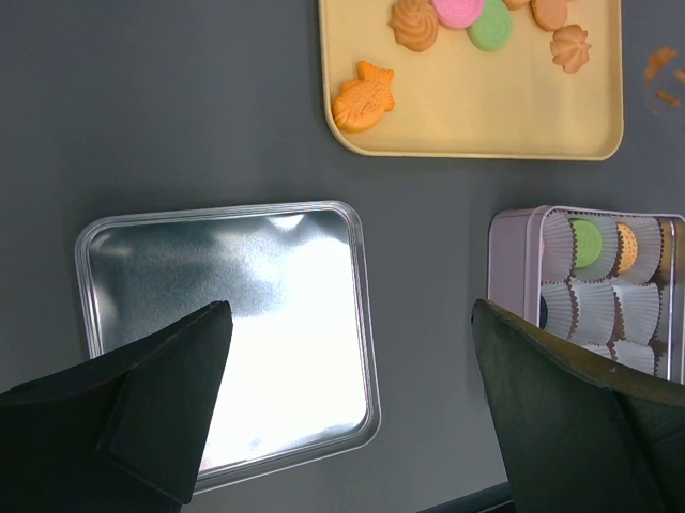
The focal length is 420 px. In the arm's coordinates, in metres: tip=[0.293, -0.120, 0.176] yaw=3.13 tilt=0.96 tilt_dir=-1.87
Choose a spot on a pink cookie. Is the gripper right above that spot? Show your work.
Pink cookie: at (453, 18)
Where the gripper would land: (269, 290)
Gap right in the image ≈ 0.142 m
Gap up in the image ≈ 0.215 m
Image right, in the arm's axes = (cos(yaw), sin(yaw)) = (cos(3.13), sin(3.13)) = (-1.000, 0.012)
Image up, in the arm's axes = (-sin(yaw), cos(yaw)) = (-0.012, -1.000)
Move = gap right × image right + gap up × image up = 0.142 × (-1.000, 0.012) + 0.215 × (-0.012, -1.000) = (-0.145, -0.213) m
Goal = tip + move = (0.293, -0.120) + (-0.145, -0.213) = (0.148, -0.333) m
Length of the move = √((-0.145)² + (-0.213)²) = 0.258 m
Lined up (within 0.02 m)? 0.258 ≥ 0.02, so no
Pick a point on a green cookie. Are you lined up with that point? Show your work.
Green cookie: at (490, 31)
Where the gripper would land: (269, 290)
Gap right in the image ≈ 0.182 m
Gap up in the image ≈ 0.215 m
Image right, in the arm's axes = (cos(yaw), sin(yaw)) = (cos(3.13), sin(3.13)) = (-1.000, 0.012)
Image up, in the arm's axes = (-sin(yaw), cos(yaw)) = (-0.012, -1.000)
Move = gap right × image right + gap up × image up = 0.182 × (-1.000, 0.012) + 0.215 × (-0.012, -1.000) = (-0.185, -0.213) m
Goal = tip + move = (0.293, -0.120) + (-0.185, -0.213) = (0.108, -0.333) m
Length of the move = √((-0.185)² + (-0.213)²) = 0.282 m
Lined up (within 0.02 m)? 0.282 ≥ 0.02, so no
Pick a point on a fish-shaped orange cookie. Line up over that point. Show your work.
Fish-shaped orange cookie: at (365, 98)
Where the gripper would land: (269, 290)
Gap right in the image ≈ 0.063 m
Gap up in the image ≈ 0.137 m
Image right, in the arm's axes = (cos(yaw), sin(yaw)) = (cos(3.13), sin(3.13)) = (-1.000, 0.012)
Image up, in the arm's axes = (-sin(yaw), cos(yaw)) = (-0.012, -1.000)
Move = gap right × image right + gap up × image up = 0.063 × (-1.000, 0.012) + 0.137 × (-0.012, -1.000) = (-0.065, -0.136) m
Goal = tip + move = (0.293, -0.120) + (-0.065, -0.136) = (0.228, -0.256) m
Length of the move = √((-0.065)² + (-0.136)²) = 0.151 m
Lined up to begin with (within 0.02 m)? 0.151 ≥ 0.02, so no
